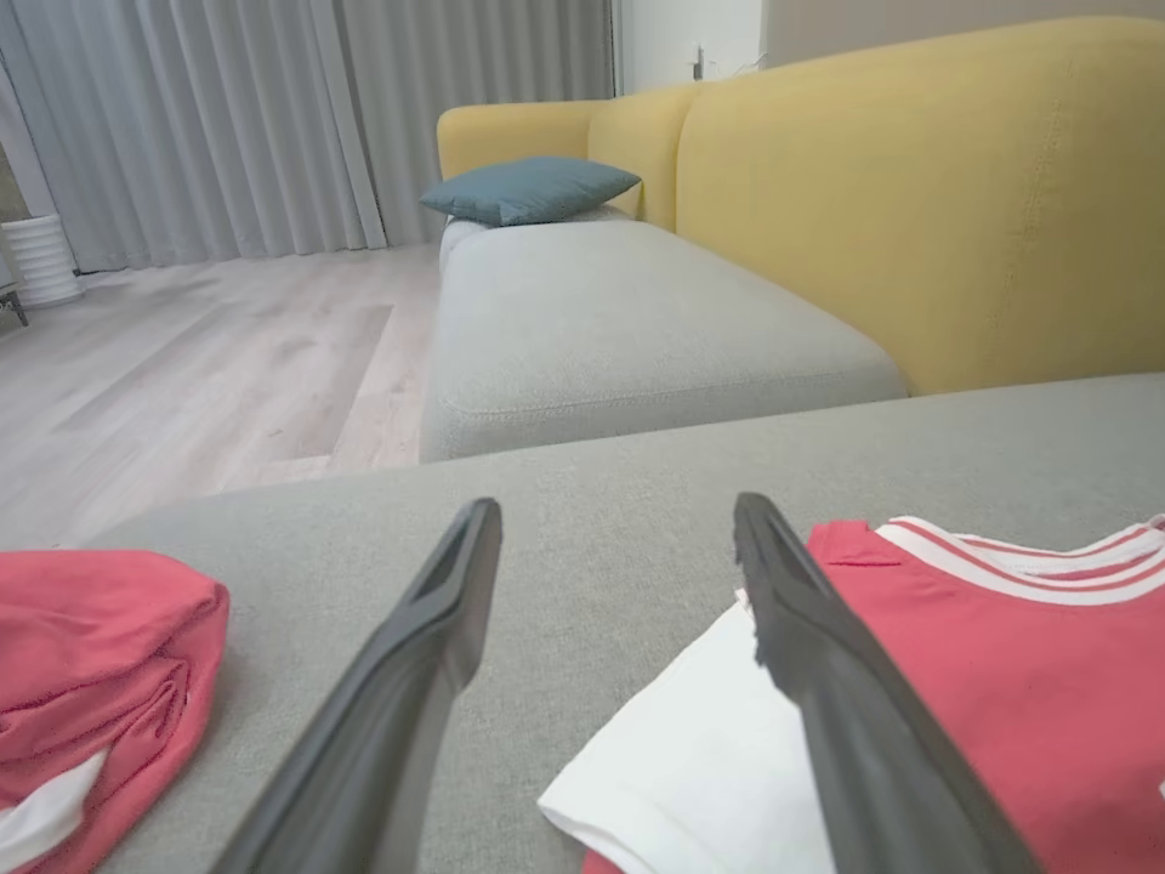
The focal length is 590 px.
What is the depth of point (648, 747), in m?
0.199
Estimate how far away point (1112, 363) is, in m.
0.656
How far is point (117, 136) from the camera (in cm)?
290.9
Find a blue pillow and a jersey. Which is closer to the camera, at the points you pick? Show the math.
Blue pillow: at (530, 187), depth ≈ 159.3 cm
Jersey: at (1050, 679), depth ≈ 19.2 cm
Compare the depths: 19.2 < 159.3
Answer: jersey
